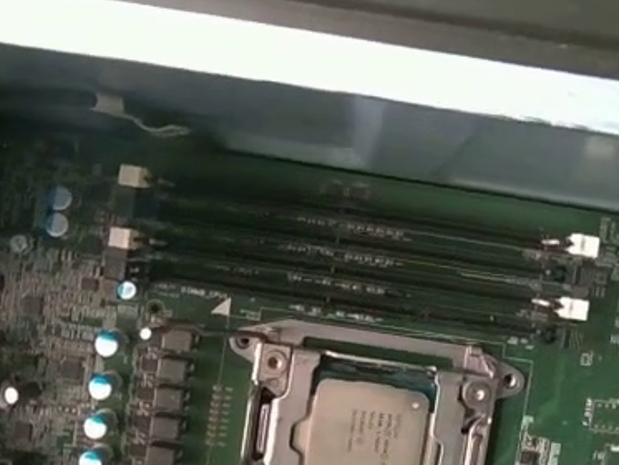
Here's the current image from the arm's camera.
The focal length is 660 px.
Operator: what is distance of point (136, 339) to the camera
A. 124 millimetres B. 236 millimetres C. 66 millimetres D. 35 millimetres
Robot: B
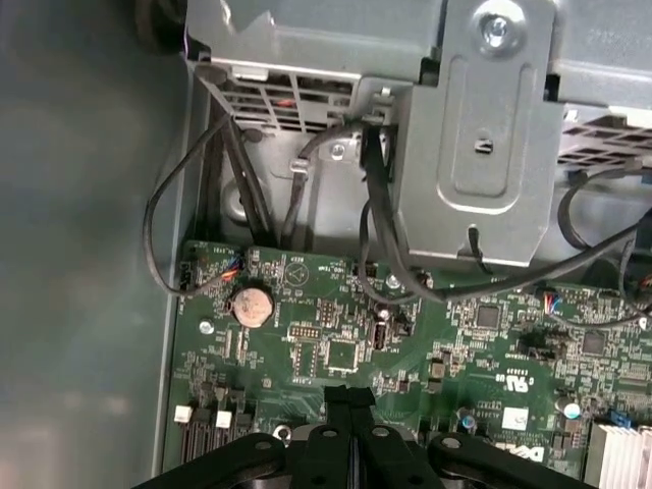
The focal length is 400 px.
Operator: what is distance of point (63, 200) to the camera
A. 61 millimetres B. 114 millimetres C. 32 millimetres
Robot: B
